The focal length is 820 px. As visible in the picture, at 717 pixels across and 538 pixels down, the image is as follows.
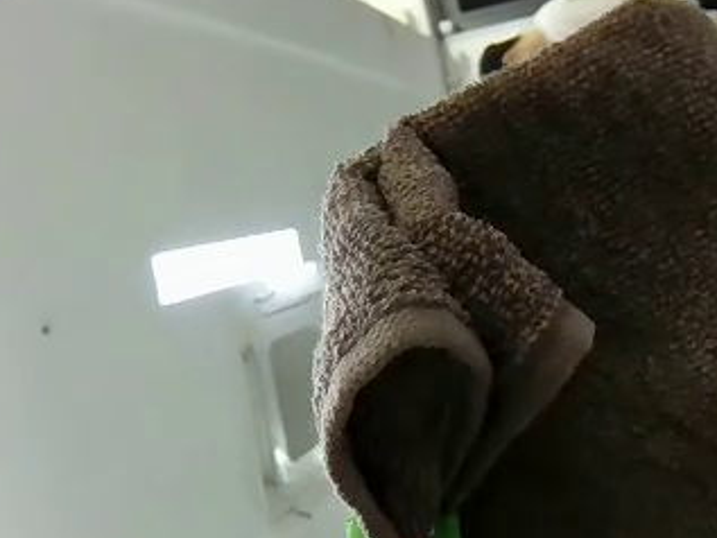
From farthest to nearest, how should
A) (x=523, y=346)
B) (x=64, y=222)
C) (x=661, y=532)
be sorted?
1. (x=64, y=222)
2. (x=661, y=532)
3. (x=523, y=346)

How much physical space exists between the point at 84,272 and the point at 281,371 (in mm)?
1137

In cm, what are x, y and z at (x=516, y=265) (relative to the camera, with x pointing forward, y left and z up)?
(12.4, -2.4, 0.1)

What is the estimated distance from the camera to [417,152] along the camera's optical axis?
14.9 centimetres

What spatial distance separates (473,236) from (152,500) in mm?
2479

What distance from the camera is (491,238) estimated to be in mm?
126

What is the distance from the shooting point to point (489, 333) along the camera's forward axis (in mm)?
123

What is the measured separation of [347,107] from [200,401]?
7.200 ft

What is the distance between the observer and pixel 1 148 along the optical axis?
206.7cm

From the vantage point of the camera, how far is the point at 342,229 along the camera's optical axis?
138 millimetres

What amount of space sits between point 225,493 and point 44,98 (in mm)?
1466

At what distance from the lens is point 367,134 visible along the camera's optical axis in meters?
4.63

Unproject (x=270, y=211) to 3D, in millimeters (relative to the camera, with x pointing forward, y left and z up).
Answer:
(3442, 365, 244)

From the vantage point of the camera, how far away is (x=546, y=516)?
0.14 meters

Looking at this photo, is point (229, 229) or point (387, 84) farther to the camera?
point (387, 84)

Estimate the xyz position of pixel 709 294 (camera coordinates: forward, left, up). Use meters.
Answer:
(0.147, -0.066, -0.004)

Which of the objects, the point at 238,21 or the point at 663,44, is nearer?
the point at 663,44

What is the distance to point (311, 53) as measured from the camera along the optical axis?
4.13 m

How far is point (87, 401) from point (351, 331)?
2.27 metres

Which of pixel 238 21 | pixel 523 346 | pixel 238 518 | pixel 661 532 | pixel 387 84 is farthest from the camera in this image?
pixel 387 84

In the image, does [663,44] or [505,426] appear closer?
[505,426]

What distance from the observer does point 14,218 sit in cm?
207.7

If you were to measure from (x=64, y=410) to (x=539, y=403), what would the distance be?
2.20 metres
